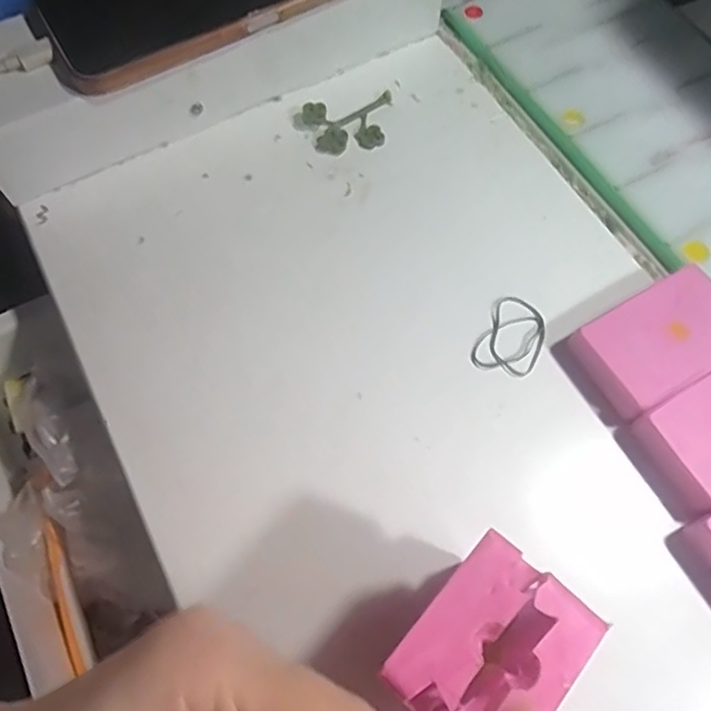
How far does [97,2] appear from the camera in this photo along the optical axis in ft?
1.035

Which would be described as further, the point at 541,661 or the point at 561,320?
the point at 561,320

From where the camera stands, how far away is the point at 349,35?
33.0 cm

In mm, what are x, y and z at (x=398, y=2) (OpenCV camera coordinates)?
(23, -188, 328)

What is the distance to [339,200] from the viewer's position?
1.024 ft

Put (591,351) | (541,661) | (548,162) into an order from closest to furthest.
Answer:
(541,661)
(591,351)
(548,162)

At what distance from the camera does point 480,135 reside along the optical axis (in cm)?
32.9

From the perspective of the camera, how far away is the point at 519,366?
0.274 metres

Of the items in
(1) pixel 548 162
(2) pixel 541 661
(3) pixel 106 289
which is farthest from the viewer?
(1) pixel 548 162

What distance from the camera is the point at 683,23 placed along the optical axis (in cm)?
35.7

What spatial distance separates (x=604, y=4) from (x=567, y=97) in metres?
0.078

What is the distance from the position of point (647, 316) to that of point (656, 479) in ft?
0.225

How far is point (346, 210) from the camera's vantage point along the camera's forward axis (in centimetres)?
31.1

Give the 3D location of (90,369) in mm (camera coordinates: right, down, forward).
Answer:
(-118, 6, 274)

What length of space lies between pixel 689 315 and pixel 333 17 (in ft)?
0.739

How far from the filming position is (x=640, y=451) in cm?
25.7

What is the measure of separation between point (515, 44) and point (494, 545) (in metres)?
0.290

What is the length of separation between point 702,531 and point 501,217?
167 millimetres

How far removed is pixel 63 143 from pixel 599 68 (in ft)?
0.930

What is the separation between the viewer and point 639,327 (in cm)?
26.2

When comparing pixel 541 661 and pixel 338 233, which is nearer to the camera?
pixel 541 661

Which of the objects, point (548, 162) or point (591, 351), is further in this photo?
point (548, 162)

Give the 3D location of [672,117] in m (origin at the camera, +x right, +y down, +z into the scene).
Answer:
(0.167, -0.126, 0.325)
